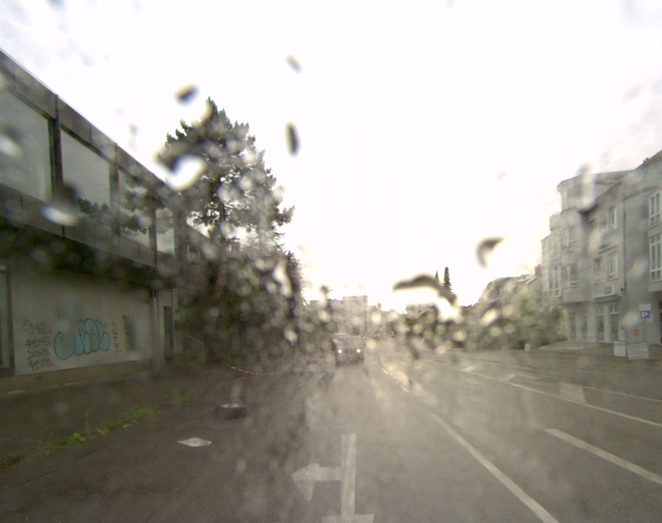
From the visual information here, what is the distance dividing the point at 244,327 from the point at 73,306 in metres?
12.7

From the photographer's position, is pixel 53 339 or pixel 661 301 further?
pixel 661 301

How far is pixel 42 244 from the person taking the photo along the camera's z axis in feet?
32.7

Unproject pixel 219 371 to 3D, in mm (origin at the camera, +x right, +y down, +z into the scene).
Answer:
(-5081, 5098, 18349)

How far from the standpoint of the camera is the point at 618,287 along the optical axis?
79.2 ft

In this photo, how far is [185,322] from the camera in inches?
784

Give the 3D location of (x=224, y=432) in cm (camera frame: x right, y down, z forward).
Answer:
(-187, 300, 679)

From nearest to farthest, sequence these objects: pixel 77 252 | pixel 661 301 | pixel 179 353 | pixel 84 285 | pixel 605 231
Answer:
pixel 77 252 < pixel 84 285 < pixel 179 353 < pixel 661 301 < pixel 605 231

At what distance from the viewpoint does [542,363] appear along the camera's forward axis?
19064mm

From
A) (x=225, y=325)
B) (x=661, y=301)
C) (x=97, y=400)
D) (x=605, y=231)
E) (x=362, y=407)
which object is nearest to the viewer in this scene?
(x=362, y=407)

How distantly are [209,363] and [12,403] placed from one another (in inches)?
392

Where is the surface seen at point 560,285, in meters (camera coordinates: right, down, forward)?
(18.02, 1.94, 31.22)

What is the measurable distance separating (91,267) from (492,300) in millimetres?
64198

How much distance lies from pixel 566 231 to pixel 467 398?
26218 millimetres

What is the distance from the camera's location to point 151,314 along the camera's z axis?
56.6ft

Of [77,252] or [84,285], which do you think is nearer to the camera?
[77,252]

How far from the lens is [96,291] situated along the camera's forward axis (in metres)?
13.8

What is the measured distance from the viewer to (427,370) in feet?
57.5

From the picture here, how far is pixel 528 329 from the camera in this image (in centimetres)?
3820

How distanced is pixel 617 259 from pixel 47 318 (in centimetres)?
2913

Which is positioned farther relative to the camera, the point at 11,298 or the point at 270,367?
the point at 270,367

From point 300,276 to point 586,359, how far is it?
61.9 feet

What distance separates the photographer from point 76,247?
1094cm
